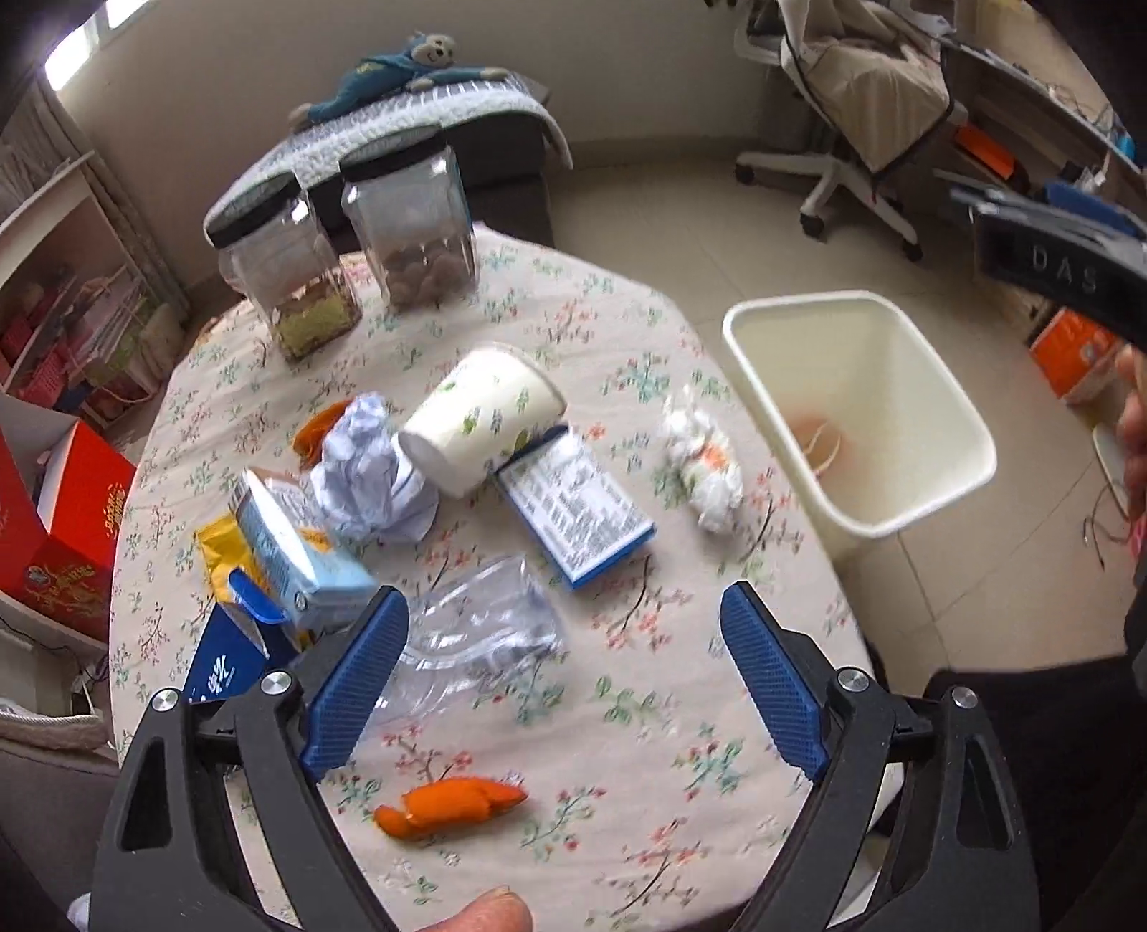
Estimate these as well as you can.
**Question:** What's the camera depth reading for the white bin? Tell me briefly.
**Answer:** Roughly 42.4 centimetres from the viewpoint.

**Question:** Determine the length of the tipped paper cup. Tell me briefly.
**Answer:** It's 9.1 centimetres long.

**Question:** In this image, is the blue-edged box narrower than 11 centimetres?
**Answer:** Yes

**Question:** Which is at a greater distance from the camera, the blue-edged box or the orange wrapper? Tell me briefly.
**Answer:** The blue-edged box is deeper.

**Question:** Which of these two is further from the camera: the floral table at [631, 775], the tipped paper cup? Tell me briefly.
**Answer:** It's the tipped paper cup.

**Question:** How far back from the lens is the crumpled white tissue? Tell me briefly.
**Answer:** Estimated at 24.2 centimetres.

